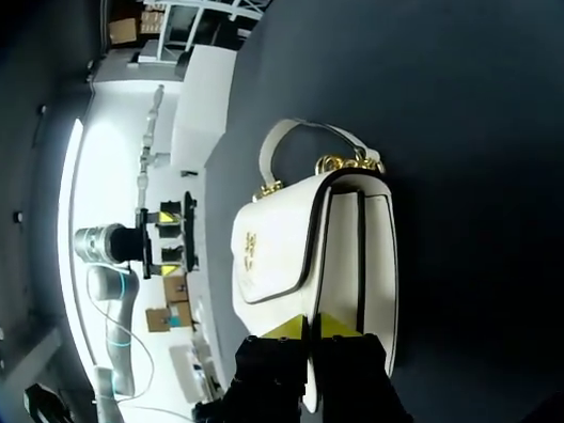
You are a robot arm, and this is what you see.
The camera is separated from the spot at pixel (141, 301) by 2.36 m.
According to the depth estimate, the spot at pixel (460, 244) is 0.09 m from the camera.
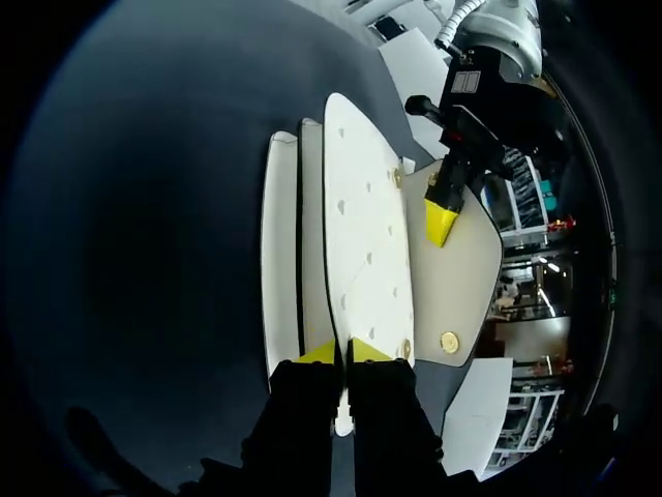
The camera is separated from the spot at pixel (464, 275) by 0.16 m.
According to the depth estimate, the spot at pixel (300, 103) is 0.18 m from the camera.
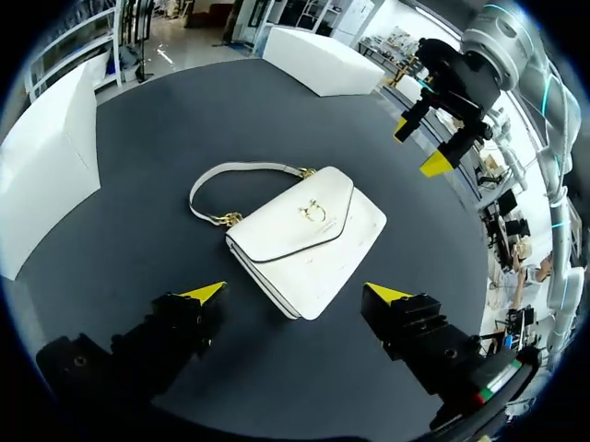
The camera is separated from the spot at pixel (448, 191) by 0.60 m.
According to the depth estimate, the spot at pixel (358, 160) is 0.43 m from the camera.
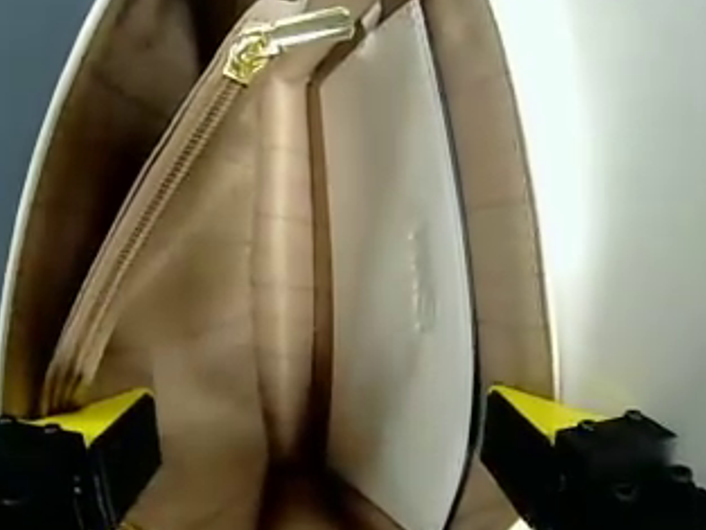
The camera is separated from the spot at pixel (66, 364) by 0.09 m.
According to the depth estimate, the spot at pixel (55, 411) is 0.09 m from the camera.
